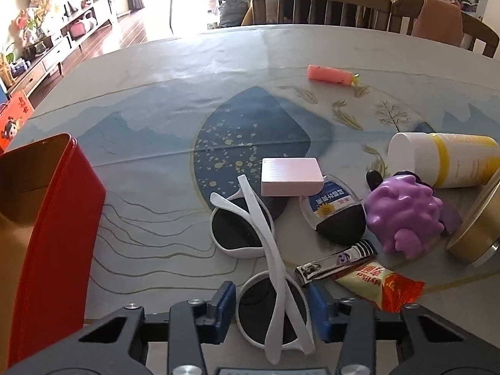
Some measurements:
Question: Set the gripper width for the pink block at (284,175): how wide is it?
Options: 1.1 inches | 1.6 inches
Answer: 1.6 inches

